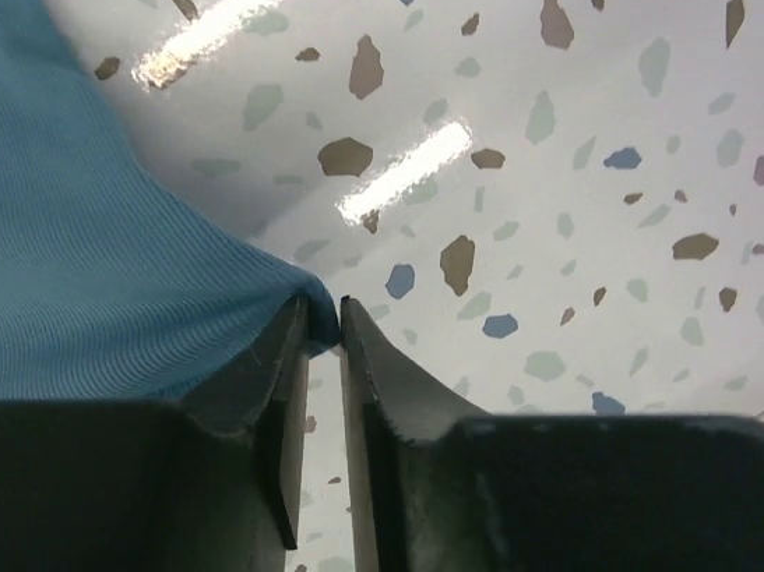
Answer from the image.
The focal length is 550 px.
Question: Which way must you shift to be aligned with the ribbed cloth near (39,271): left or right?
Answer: left

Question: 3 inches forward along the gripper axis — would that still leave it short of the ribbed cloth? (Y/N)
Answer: N

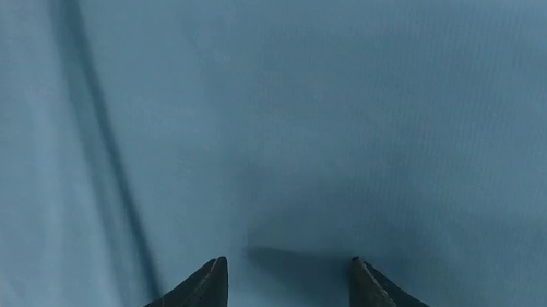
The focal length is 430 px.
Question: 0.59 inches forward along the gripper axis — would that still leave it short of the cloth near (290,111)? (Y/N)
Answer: Y

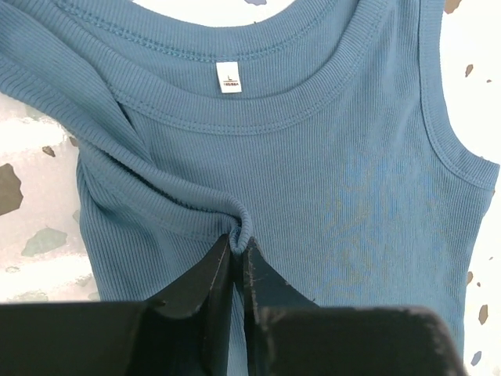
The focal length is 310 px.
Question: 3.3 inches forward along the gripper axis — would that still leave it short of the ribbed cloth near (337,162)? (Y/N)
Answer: N

